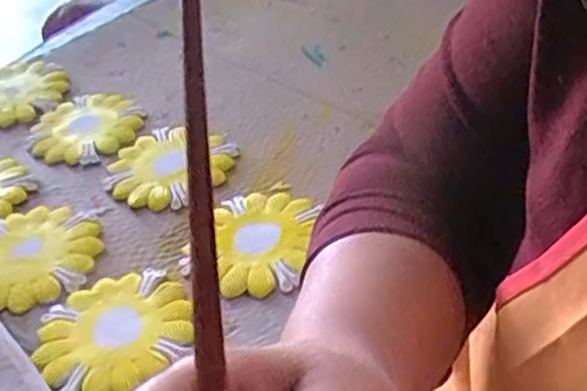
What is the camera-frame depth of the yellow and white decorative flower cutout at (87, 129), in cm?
79.8
